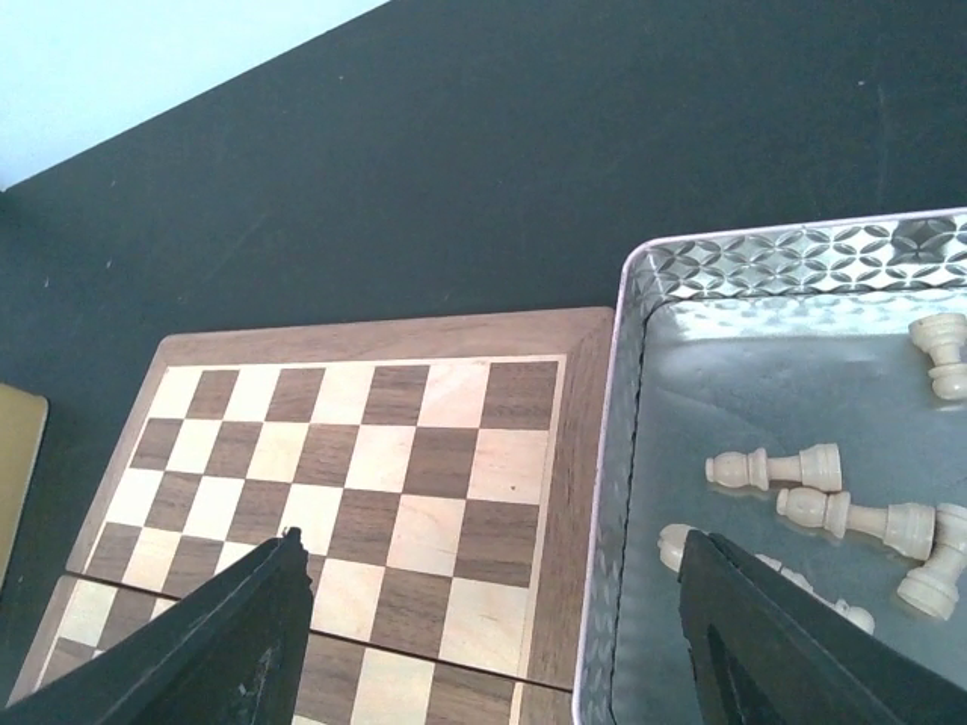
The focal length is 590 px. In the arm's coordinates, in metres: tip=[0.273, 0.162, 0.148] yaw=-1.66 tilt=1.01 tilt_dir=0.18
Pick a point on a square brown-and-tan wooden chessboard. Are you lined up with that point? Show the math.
Square brown-and-tan wooden chessboard: pixel (425, 446)
Going straight down, the gripper lands at: (647, 632)
Gap right in the picture ≈ -0.079 m
Gap up in the picture ≈ 0.073 m
Picture right, in the arm's axes = (cos(yaw), sin(yaw)) = (cos(-1.66), sin(-1.66)) = (-0.089, -0.996)
Picture up, in the arm's axes = (-sin(yaw), cos(yaw)) = (0.996, -0.089)
Move = gap right × picture right + gap up × picture up = -0.079 × (-0.089, -0.996) + 0.073 × (0.996, -0.089) = (0.080, 0.072) m
Target = tip + move = (0.273, 0.162) + (0.080, 0.072) = (0.353, 0.234) m
Distance to move = √(0.080² + 0.072²) = 0.108 m
Lined up (within 0.02 m)? 0.108 ≥ 0.02, so no
